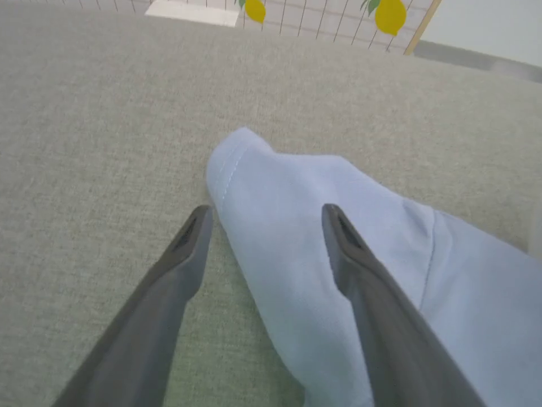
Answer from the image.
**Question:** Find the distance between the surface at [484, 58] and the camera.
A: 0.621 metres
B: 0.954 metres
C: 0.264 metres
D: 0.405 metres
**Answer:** B: 0.954 metres

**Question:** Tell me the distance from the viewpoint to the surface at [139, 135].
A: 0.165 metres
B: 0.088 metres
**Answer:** A: 0.165 metres

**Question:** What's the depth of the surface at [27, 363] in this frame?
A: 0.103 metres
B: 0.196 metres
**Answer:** A: 0.103 metres

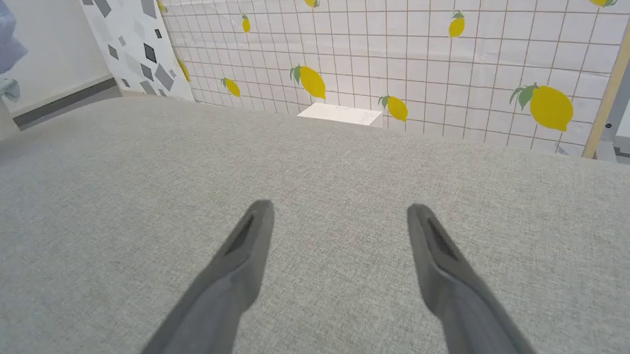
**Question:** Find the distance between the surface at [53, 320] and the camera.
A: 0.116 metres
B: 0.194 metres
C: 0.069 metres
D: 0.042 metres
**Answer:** B: 0.194 metres

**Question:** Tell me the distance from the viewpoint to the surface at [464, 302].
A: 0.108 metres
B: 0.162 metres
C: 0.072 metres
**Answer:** C: 0.072 metres

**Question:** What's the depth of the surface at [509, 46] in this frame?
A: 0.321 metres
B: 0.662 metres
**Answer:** B: 0.662 metres

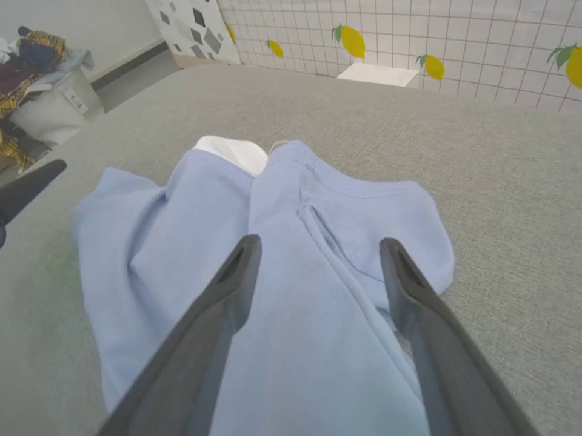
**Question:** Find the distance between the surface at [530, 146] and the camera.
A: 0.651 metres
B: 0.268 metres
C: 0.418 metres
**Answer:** B: 0.268 metres

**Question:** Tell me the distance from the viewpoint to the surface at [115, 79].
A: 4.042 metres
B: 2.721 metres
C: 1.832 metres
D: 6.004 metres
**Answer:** C: 1.832 metres

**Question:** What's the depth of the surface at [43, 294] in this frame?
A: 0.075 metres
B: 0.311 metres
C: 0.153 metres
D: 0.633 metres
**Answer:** B: 0.311 metres

